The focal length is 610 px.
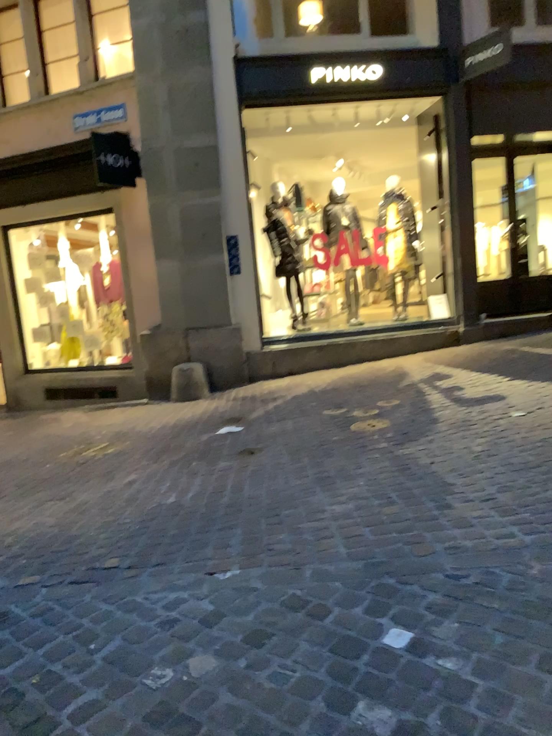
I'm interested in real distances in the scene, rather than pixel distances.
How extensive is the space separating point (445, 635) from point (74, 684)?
1.14 metres

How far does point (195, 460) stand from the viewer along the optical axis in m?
4.30

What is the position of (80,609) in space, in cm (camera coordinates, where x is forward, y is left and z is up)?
(228, 72, -93)

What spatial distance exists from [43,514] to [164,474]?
82 centimetres

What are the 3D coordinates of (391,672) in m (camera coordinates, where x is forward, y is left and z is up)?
(1.72, -0.33, -0.88)

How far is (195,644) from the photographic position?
6.49 ft

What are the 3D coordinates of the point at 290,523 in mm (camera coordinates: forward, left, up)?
(2842, -73, -760)

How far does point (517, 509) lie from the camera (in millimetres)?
2635

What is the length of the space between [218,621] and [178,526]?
95 centimetres

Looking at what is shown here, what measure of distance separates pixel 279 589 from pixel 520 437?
2.04 meters

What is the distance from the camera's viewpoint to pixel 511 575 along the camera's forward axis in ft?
6.93

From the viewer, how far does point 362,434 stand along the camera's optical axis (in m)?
4.27

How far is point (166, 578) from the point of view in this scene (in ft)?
8.00

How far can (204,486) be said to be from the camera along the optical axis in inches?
143

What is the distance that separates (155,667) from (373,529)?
111 centimetres

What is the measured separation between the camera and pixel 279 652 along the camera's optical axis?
73.9 inches

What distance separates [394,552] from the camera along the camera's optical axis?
94.0 inches
